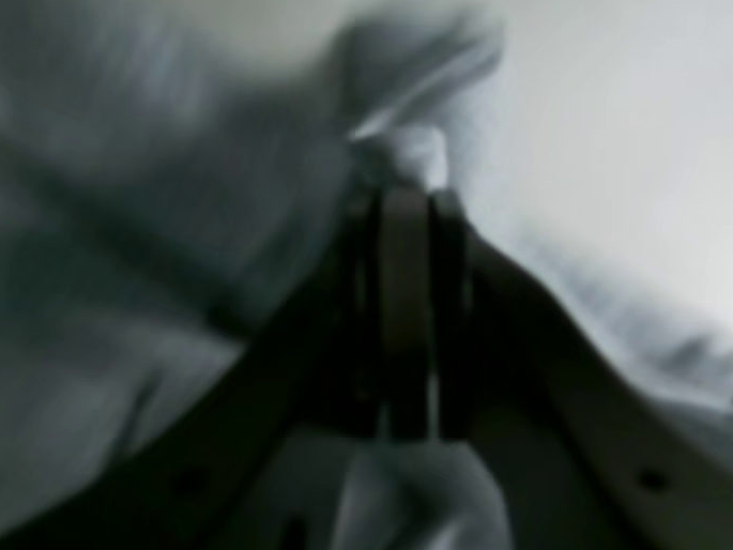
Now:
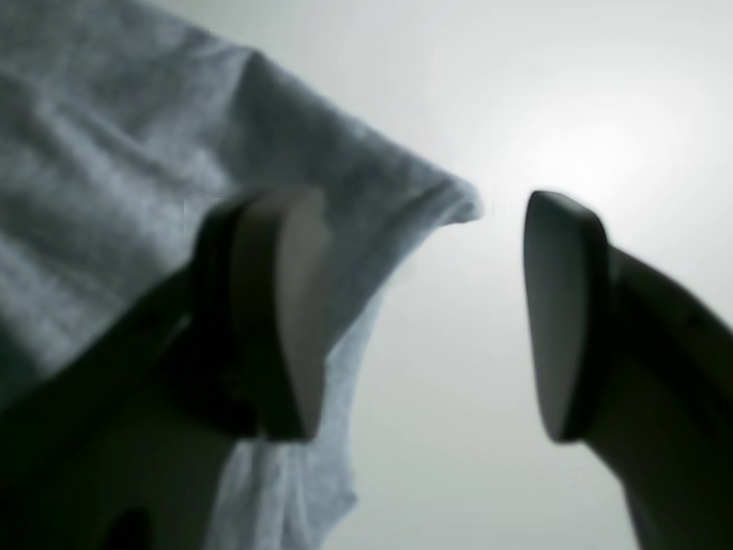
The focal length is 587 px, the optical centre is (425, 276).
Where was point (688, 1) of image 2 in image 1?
out of view
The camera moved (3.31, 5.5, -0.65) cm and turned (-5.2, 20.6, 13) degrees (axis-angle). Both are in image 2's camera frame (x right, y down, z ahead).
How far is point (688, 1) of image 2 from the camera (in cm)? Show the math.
Match in image 1: out of view, so can't triangulate
Depth ≈ 32.4 cm
